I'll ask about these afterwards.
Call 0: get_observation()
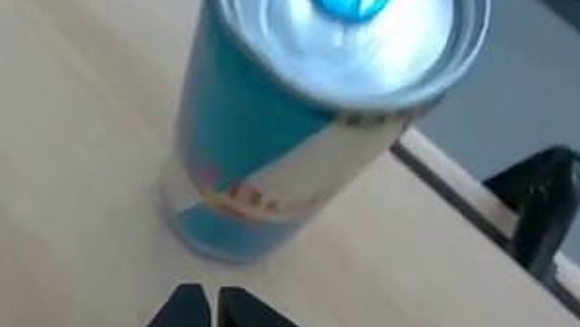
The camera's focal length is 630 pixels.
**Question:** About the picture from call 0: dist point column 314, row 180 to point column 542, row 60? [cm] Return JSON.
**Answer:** {"estimate_cm": 141.1}

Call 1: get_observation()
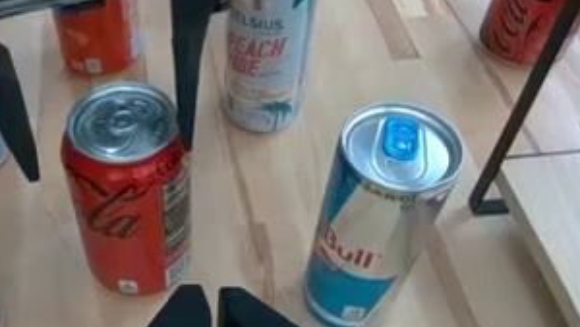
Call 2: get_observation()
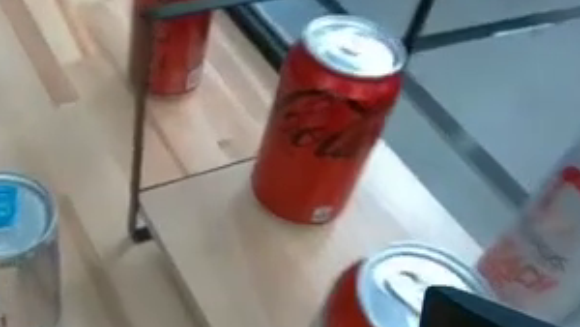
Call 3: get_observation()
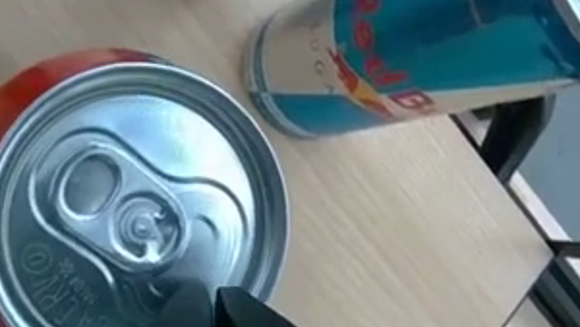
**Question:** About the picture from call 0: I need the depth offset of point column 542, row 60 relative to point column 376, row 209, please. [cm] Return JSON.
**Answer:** {"estimate_cm": 119.0}

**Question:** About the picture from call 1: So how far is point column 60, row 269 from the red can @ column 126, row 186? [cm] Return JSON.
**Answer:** {"estimate_cm": 12.3}

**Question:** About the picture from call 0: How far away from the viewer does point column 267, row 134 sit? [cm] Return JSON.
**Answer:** {"estimate_cm": 12.8}

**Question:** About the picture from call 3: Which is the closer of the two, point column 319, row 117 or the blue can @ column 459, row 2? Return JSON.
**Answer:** {"estimate": "blue can @ column 459, row 2"}

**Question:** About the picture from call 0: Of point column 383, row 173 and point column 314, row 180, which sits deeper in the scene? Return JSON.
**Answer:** {"estimate": "point column 383, row 173"}

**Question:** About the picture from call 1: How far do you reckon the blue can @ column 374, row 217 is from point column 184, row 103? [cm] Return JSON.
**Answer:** {"estimate_cm": 9.8}

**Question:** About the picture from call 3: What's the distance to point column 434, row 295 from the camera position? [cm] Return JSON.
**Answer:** {"estimate_cm": 28.9}

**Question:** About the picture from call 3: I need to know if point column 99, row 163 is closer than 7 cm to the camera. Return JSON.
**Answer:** {"estimate": false}

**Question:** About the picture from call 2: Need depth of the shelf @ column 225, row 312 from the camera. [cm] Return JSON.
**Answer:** {"estimate_cm": 36.0}

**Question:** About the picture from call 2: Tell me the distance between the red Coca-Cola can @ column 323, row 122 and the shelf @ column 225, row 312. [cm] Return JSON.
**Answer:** {"estimate_cm": 12.1}

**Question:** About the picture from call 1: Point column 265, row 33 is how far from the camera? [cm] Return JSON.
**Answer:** {"estimate_cm": 40.0}

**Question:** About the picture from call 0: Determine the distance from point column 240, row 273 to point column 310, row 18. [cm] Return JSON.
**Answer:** {"estimate_cm": 13.4}

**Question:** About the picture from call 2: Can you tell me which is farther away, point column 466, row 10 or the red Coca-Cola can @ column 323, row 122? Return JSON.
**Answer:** {"estimate": "point column 466, row 10"}

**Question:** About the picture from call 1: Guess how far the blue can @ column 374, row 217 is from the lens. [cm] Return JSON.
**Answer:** {"estimate_cm": 28.6}

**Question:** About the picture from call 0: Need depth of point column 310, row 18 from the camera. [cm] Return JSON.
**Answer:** {"estimate_cm": 11.9}

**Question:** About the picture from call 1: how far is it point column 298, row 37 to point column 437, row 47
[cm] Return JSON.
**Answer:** {"estimate_cm": 18.1}

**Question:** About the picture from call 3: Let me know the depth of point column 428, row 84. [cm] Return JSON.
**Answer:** {"estimate_cm": 17.3}

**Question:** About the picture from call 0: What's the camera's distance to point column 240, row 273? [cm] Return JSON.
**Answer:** {"estimate_cm": 23.3}

